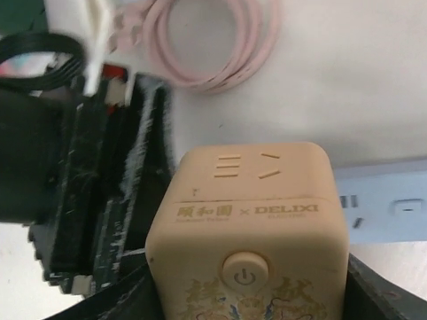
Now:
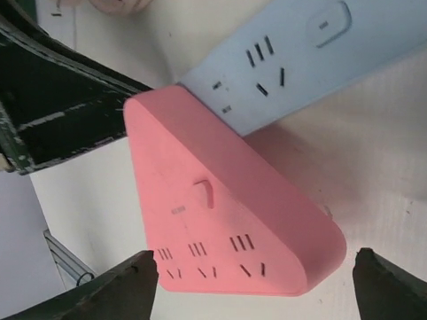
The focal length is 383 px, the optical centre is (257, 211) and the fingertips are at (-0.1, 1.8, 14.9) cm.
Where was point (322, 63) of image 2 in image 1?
[391, 227]
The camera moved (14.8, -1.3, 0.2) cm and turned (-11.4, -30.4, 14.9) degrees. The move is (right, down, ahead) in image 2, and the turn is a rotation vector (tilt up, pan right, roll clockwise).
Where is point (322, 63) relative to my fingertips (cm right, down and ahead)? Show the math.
Same point in image 1: (391, 227)
Lens distortion: small
Corrected for the turn = (391, 227) rotated by (11.4, 30.4, -14.9) degrees = (702, 50)
Disparity in x = 702 - 322 = 380 px
Pixels from centre = 702 - 257 = 445 px
Depth = (focal length × move right - pixels from centre × move ahead) / disparity = (383 × 14.8 - 445 × 0.2) / 380 = (5668.4 - 89) / 380 = 5579.4 / 380 = 14.7 cm
Right of the camera = (x - centre x) × depth / focal length = (322 - 257) × 14.7 / 383 = 2.5 cm
Down from the camera = (y - centre y) × depth / focal length = (63 - 211) × 14.7 / 383 = -5.7 cm
From the fingertips = (right, down, depth) - fingertips = (2.5, -5.7, 14.7) - (-0.1, 1.8, 14.9) = (2.6, -7.5, -0.2) cm
Is that point where the fingertips would close? no
